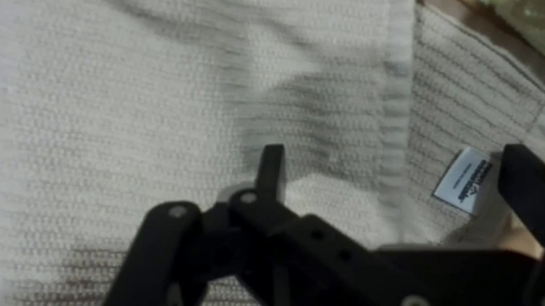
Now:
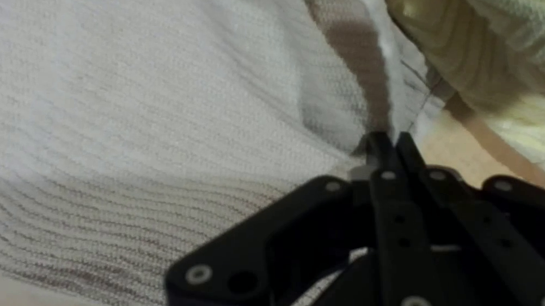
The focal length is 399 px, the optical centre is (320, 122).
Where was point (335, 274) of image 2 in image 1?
on the gripper
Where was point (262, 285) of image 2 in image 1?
on the gripper
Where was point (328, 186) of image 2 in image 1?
on the gripper
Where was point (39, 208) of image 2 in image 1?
hidden
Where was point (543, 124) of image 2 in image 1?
out of view
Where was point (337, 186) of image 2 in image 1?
on the gripper
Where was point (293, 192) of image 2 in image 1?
on the gripper
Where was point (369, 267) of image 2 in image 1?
on the gripper
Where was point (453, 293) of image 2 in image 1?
on the gripper
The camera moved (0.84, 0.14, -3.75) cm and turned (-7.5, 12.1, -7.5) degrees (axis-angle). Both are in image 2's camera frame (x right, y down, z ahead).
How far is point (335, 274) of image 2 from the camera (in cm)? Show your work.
Same point in image 1: it moves with the camera, so can't triangulate
Estimated depth: about 11.7 cm
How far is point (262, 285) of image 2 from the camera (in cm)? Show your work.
Same point in image 1: it moves with the camera, so can't triangulate
Estimated depth: about 8.5 cm
